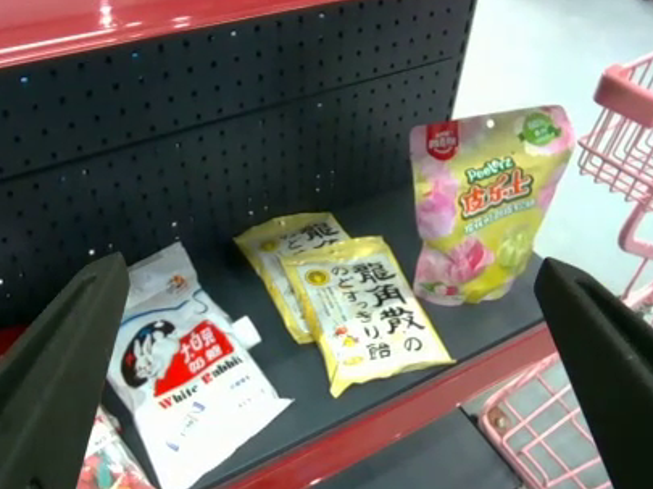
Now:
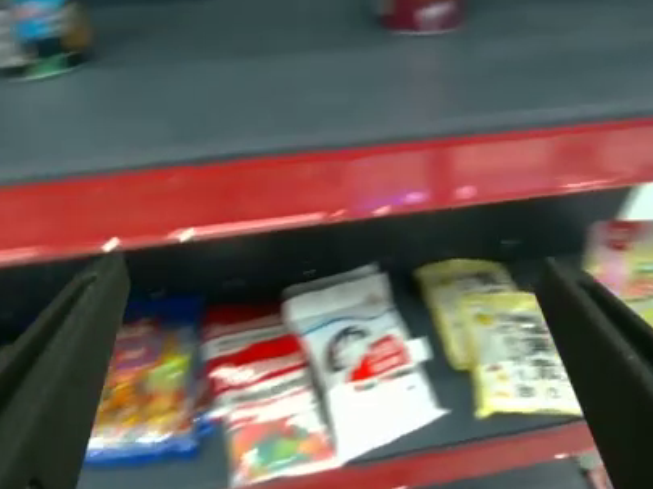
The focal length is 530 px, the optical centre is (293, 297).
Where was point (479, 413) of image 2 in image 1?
[335, 390]
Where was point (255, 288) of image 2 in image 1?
[33, 300]
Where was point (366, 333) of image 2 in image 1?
[174, 326]
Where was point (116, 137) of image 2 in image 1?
out of view
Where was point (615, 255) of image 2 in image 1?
[442, 166]
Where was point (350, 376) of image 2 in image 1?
[162, 386]
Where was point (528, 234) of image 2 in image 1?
[353, 172]
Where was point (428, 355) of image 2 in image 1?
[256, 336]
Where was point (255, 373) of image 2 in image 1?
hidden
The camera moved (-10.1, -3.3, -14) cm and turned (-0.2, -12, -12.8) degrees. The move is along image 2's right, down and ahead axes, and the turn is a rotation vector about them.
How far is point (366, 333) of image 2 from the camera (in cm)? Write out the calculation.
In image 1: (174, 326)
Lens distortion: small
Corrected for the turn = (174, 326) rotated by (0.2, 12, 12.8) degrees = (283, 309)
Parallax in x = 283 - 366 = -83 px
Pixels from centre = 283 - 293 = -10 px
Depth = (focal length * move right - pixels from centre * move ahead) / parallax = (530 * (-10.1) - (-10) * (-14)) / (-83) = (-5353 - 140) / (-83) = -5493 / (-83) = 66.2 cm
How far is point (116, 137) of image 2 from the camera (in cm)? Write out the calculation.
In image 1: out of view, so can't triangulate
Depth by eye: about 30.6 cm
